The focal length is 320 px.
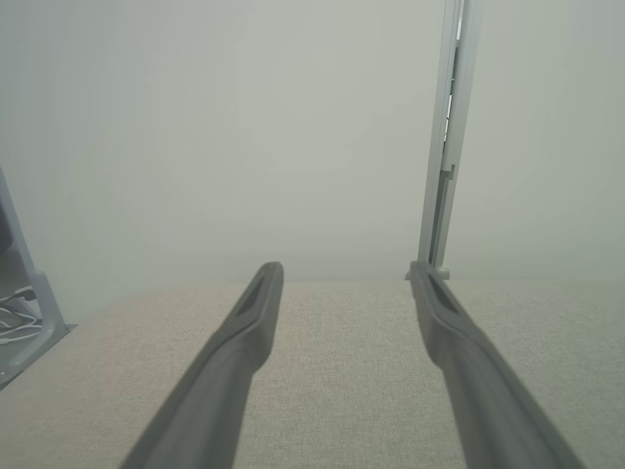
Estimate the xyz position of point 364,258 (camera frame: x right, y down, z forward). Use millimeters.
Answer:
(130, 59, 778)

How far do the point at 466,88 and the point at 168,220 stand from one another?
0.72 metres

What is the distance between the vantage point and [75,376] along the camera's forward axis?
1.035 ft

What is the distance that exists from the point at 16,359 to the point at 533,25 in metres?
1.37

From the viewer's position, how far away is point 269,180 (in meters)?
0.73

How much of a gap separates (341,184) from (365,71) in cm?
23.2

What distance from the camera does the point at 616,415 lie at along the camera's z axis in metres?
0.21

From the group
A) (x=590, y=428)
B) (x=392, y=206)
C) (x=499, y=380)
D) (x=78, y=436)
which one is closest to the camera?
(x=499, y=380)

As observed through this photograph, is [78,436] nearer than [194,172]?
Yes

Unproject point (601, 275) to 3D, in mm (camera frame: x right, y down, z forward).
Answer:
(772, 107, 751)

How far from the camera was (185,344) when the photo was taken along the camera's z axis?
0.34m

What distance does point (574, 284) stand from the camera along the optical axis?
17.08 inches

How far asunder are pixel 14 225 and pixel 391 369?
2.954ft

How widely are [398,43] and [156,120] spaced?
51.0cm

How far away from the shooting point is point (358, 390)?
26.4 centimetres

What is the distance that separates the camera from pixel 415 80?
64.5 centimetres

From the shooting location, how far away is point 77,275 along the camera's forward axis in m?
0.83

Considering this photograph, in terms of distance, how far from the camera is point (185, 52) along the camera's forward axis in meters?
0.65

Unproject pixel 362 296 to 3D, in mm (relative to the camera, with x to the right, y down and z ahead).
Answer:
(68, 84, 424)

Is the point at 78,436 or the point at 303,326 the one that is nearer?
the point at 78,436

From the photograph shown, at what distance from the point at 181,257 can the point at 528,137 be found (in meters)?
0.85

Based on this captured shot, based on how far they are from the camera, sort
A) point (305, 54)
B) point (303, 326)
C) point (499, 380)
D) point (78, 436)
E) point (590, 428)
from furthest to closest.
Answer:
point (305, 54)
point (303, 326)
point (78, 436)
point (590, 428)
point (499, 380)

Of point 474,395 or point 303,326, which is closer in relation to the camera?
point 474,395
